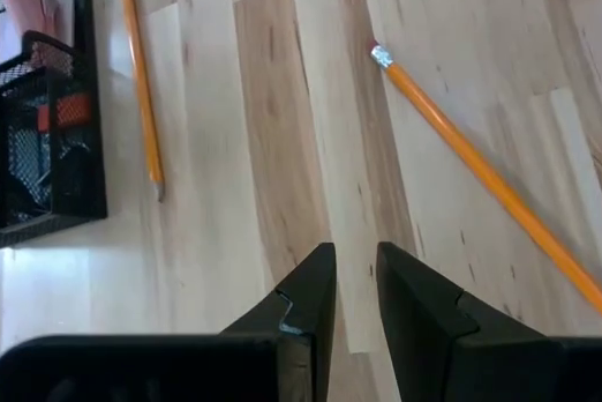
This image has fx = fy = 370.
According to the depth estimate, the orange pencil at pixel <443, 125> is 19.5 cm from the camera.
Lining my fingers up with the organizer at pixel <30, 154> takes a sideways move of 24.0 cm left.
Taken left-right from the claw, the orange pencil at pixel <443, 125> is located 4.9 cm right.
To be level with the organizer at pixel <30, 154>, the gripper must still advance 18.0 cm.
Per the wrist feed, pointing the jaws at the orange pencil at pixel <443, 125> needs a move up.
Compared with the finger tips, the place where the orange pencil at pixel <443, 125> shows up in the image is higher.
